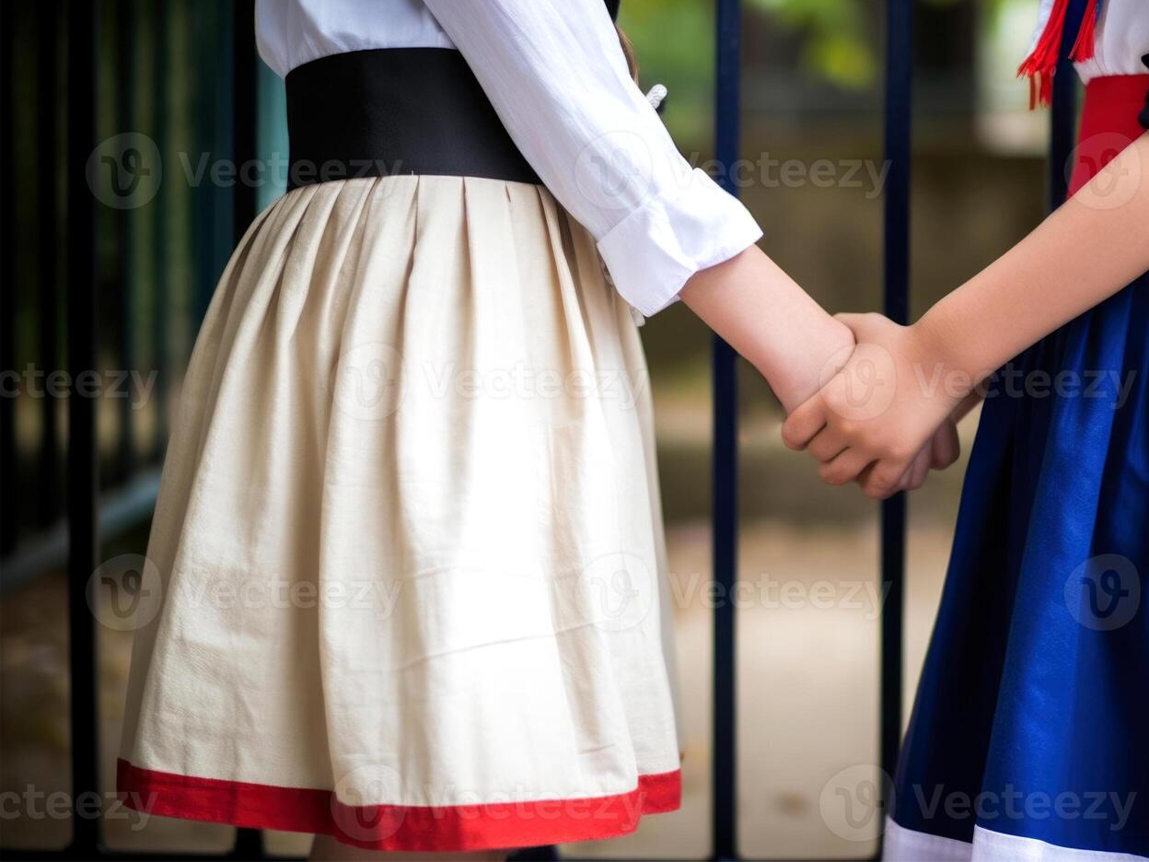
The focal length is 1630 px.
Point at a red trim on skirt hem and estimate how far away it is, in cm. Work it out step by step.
Position in the image: (398, 817)
Endpoints: (118, 793), (673, 808)
Size in pixels = sqrt((673 - 118)^2 + (808 - 793)^2) = 555 px
Physical size ≈ 32.2 cm
Distance = focal length * physical size / size in pixels = 1630 * 32.2 / 555 = 94.6 cm
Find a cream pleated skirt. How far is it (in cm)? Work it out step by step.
Position in the image: (408, 534)
Endpoints: (393, 848), (427, 177)
Size in pixels = sqrt((427 - 393)^2 + (848 - 177)^2) = 672 px
Physical size ≈ 39.5 cm
Distance = focal length * physical size / size in pixels = 1630 * 39.5 / 672 = 95.8 cm
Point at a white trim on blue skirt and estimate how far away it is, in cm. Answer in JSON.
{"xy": [1043, 849], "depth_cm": 95.0}
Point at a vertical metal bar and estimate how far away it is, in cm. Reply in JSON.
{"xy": [86, 418], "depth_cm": 123.7}
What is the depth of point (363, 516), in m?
0.948
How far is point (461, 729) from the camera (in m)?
0.919
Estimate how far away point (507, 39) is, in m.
0.973
